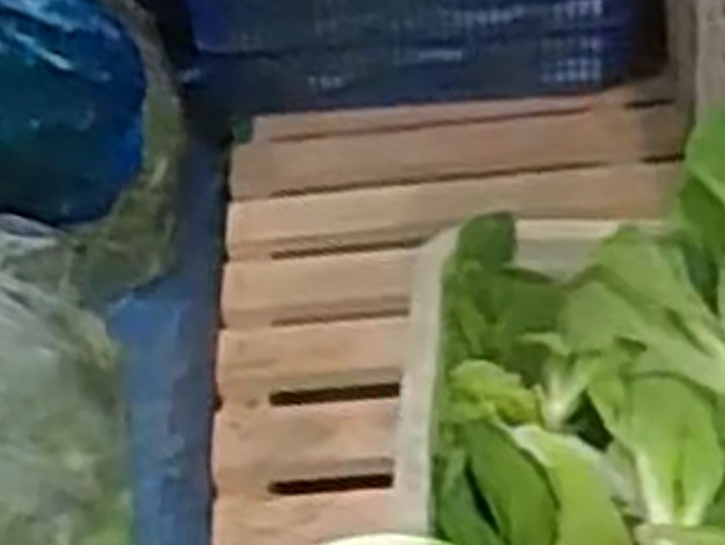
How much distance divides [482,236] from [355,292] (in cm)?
82.5

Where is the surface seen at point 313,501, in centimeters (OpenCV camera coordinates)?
(-4.7, 21.7, 159.7)

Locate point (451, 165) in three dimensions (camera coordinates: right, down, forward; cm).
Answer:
(10.9, -13.1, 206.0)

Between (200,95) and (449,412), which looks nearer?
(449,412)

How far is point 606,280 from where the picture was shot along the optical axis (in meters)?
0.877

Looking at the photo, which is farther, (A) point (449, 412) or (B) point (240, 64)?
(B) point (240, 64)

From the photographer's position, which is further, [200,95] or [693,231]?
[200,95]

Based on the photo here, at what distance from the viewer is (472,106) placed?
2057 mm

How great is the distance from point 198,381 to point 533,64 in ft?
1.832

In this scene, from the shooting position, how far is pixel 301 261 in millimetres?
1869

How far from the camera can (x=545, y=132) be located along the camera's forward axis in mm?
2045

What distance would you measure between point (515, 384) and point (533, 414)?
3.7 cm

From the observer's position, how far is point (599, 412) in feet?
2.738

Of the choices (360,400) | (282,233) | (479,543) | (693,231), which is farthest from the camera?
(282,233)

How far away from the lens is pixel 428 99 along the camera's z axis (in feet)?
6.749

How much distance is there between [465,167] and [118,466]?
0.633m

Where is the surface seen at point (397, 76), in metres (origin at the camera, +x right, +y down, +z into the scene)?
(0.043, -0.241, 2.062)

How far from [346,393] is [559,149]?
1.687 feet

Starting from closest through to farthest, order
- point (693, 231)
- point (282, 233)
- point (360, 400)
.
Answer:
point (693, 231), point (360, 400), point (282, 233)

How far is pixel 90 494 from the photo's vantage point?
164.1 centimetres

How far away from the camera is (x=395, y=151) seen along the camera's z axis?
6.780 feet

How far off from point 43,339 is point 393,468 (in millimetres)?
390

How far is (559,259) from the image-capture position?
3.285 feet
